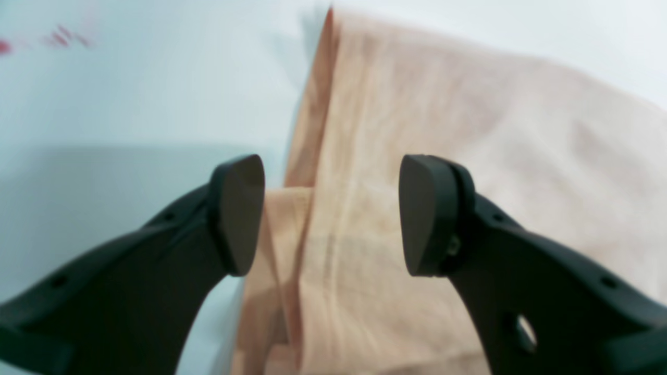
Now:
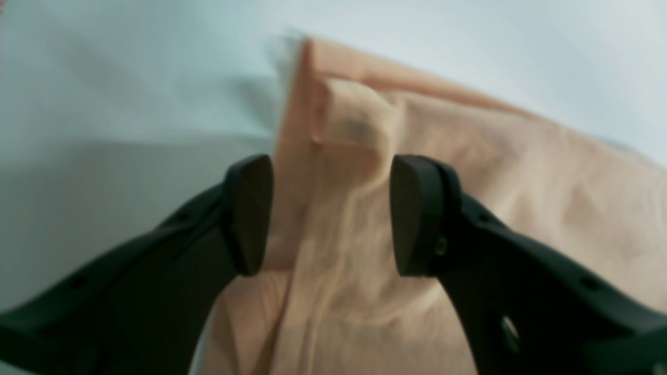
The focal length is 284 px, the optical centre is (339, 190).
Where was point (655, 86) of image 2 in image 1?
[662, 38]
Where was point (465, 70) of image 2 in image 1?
[466, 26]
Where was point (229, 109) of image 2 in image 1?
[272, 61]
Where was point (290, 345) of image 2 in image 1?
[319, 253]
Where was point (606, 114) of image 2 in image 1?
[610, 64]
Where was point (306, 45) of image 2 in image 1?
[330, 10]
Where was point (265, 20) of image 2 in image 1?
out of view
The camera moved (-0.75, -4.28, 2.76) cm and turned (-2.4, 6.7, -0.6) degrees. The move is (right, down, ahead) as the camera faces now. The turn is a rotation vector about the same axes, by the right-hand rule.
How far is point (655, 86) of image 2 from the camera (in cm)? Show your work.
Same point in image 1: (662, 38)
Lens distortion: too large to triangulate
Estimated depth ≈ 18.2 cm
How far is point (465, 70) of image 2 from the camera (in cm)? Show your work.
Same point in image 1: (466, 26)
Lens distortion: small
With the camera's turn undone = (466, 26) rotated by (2.4, -6.7, 0.6) degrees = (432, 19)
Shift in y = 19 - 70 = -51 px
Pixels from centre = 19 - 190 = -171 px
Depth = (focal length × move down - pixels from centre × move ahead) / shift = (284 × (-4.28) - (-171) × 2.76) / (-51) = (-1215.52 - (-471.96)) / (-51) = -743.56 / (-51) = 14.6 cm
